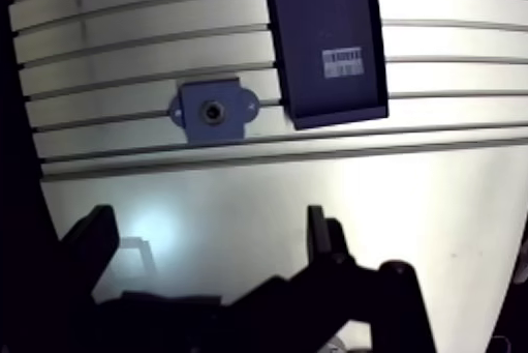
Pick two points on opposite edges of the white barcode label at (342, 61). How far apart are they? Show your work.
Real size ~ 3.5 cm
Endpoints: (341, 49), (344, 76)
Size in pixels = sqrt((344 - 341)**2 + (76 - 49)**2) = 27 px
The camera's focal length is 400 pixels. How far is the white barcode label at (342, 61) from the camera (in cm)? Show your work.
Depth = focal length * real size / size in pixels = 400 * 3.5 / 27 = 51.9 cm
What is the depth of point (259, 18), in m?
0.472
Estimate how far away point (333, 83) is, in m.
0.502
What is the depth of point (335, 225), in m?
0.151
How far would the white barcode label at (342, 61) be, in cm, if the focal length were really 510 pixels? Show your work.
Depth = focal length * real size / size in pixels = 510 * 3.5 / 27 = 66.1 cm
